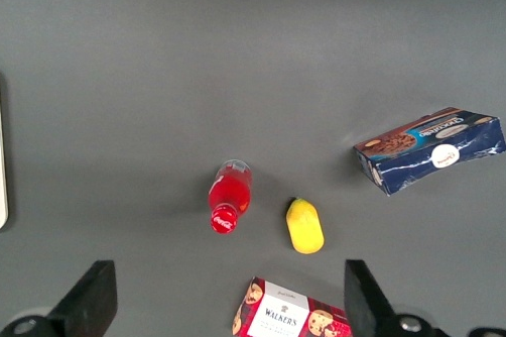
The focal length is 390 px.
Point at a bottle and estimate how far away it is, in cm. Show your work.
Location: (229, 196)
Edge pixels: (209, 195), (250, 198)
Span in pixels = sqrt((250 - 209)^2 + (198 - 195)^2) = 41 px
True span: about 5.2 cm
Depth = focal length * true span / span in pixels = 390 * 5.2 / 41 = 49.5 cm
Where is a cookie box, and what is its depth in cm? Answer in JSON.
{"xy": [278, 319], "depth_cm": 58.4}
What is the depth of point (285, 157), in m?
0.59
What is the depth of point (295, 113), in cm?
57.8
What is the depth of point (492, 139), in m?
0.45
